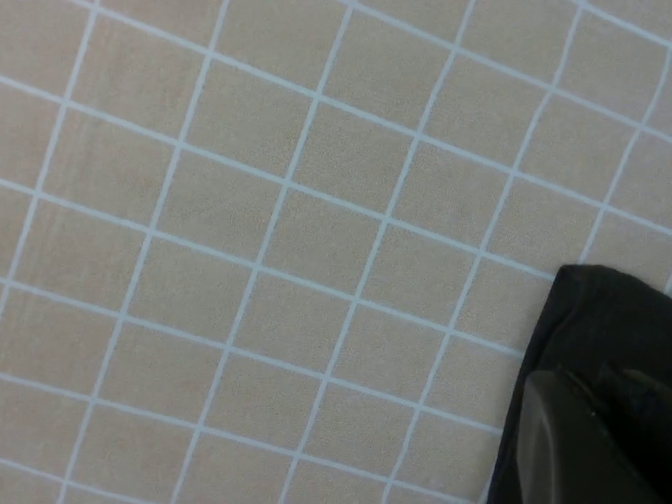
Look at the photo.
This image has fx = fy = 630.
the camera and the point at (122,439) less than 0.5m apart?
Yes.
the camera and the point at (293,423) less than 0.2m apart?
No.
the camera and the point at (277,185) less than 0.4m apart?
Yes.
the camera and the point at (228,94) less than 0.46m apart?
Yes.
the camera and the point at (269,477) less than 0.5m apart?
Yes.
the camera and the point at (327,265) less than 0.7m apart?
Yes.
